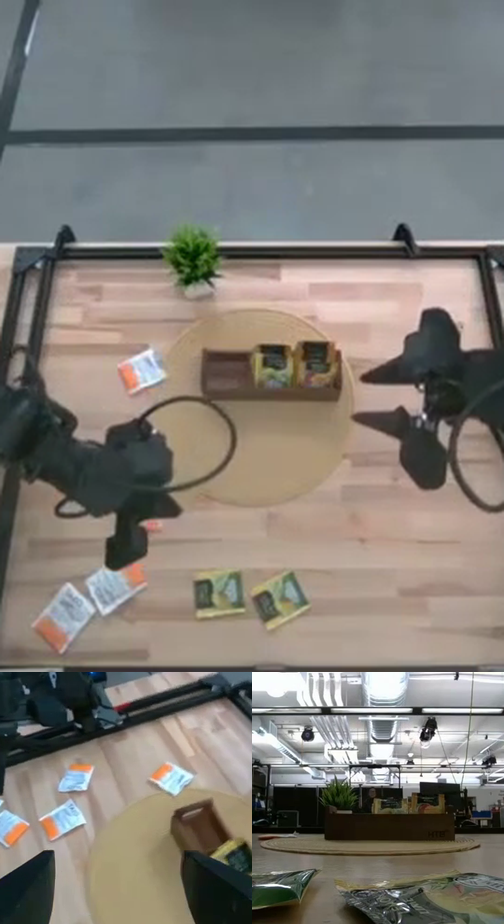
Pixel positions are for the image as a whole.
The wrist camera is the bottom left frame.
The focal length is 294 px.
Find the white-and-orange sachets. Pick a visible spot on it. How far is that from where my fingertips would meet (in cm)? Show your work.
Where the fingertips would meet: at (125, 864), depth: about 10.9 cm
White-and-orange sachets: at (64, 820), depth: about 60.1 cm
Ahead = object depth - fingertip depth = 60.1 - 10.9 = 49.2 cm
Right of the fingertips: about -7.7 cm
Down from the fingertips: about -0.8 cm
Straight-line distance = sqrt(ahead^2 + right^2 + down^2) = sqrt(49.2^2 + (-7.7)^2 + (-0.8)^2) = 49.8 cm
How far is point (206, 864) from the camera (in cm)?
9.4
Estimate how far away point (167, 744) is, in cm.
68.3
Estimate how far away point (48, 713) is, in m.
0.337
